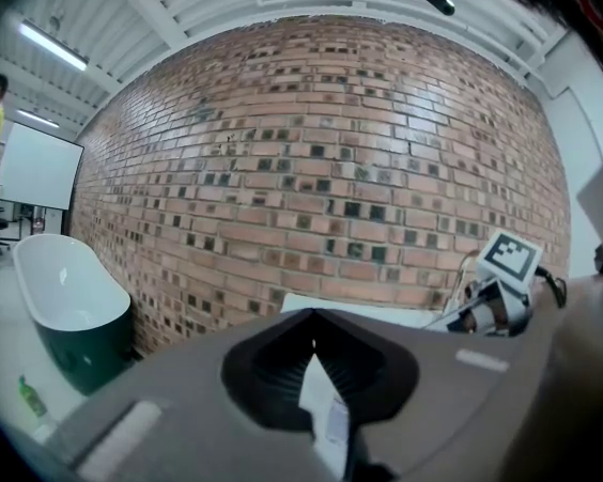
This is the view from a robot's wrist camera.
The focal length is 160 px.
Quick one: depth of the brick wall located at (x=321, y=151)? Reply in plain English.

The camera sees the brick wall located at (x=321, y=151) at a depth of 0.472 metres.

